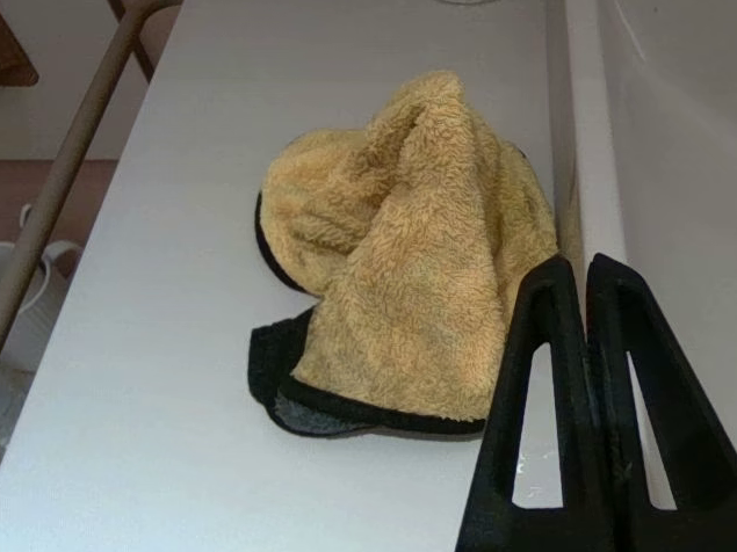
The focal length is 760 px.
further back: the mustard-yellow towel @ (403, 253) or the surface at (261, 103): the surface at (261, 103)
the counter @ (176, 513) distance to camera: 29.4 cm
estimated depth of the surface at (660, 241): 36.5 cm
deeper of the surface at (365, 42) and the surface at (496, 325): the surface at (365, 42)
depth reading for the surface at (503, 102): 42.5 cm
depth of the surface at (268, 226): 35.3 cm
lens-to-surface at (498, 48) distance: 45.5 cm
